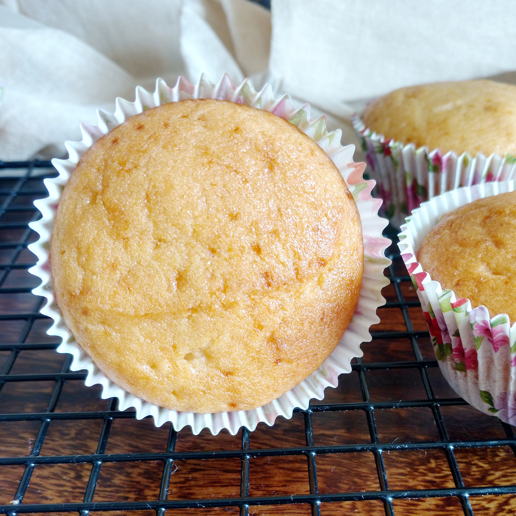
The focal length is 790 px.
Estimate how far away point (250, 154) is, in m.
0.150
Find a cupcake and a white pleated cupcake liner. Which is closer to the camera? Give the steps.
Cupcake: at (213, 251), depth: about 14.3 cm
White pleated cupcake liner: at (369, 253), depth: about 16.6 cm
Comparison: 14.3 < 16.6
Closer: cupcake
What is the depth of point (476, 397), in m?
0.157
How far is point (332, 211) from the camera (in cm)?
15.2
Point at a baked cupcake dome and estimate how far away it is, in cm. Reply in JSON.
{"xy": [208, 255], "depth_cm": 14.3}
